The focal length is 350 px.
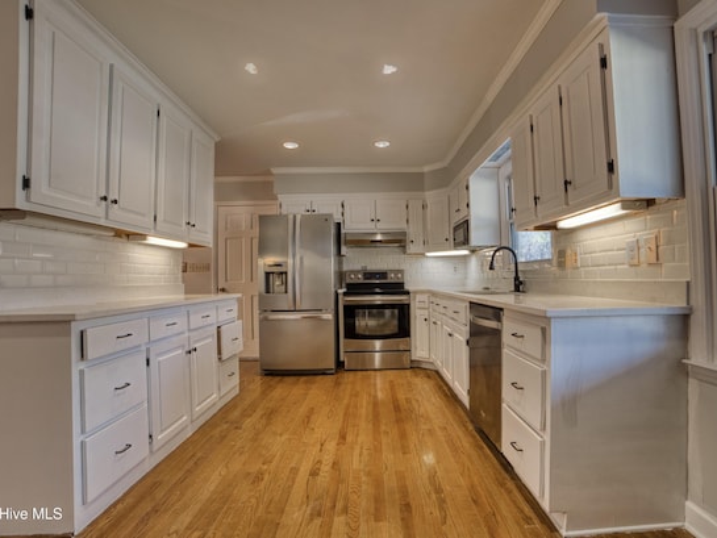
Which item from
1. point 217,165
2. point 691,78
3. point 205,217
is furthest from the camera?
point 217,165

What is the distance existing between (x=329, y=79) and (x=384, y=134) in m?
1.04

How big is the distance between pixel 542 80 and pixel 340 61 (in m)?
1.21

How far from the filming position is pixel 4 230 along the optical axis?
176 cm

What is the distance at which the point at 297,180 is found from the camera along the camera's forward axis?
443 cm

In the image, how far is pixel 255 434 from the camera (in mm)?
2389

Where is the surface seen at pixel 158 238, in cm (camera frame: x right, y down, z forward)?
(-147, -22, 266)

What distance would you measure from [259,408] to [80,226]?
1778 millimetres

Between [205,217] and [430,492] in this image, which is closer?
[430,492]

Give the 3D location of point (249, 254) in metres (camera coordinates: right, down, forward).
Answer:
(-1.44, -0.19, 4.74)

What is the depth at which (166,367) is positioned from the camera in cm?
212

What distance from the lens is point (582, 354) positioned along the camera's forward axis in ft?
4.56

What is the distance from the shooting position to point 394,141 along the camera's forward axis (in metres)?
3.57

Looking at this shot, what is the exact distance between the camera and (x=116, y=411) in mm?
1705

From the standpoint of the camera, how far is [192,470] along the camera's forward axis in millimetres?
1964

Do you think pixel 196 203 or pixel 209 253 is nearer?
pixel 196 203

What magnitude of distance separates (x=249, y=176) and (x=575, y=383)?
4.43 metres

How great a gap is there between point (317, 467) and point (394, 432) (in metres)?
0.62

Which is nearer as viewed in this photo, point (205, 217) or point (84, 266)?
point (84, 266)

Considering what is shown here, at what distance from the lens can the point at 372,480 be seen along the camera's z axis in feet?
5.91

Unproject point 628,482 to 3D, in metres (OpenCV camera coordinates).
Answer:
(1.09, 0.86, 1.39)

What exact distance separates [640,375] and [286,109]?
2867 mm

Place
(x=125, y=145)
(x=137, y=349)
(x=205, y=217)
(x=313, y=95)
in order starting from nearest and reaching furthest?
(x=137, y=349) → (x=125, y=145) → (x=313, y=95) → (x=205, y=217)
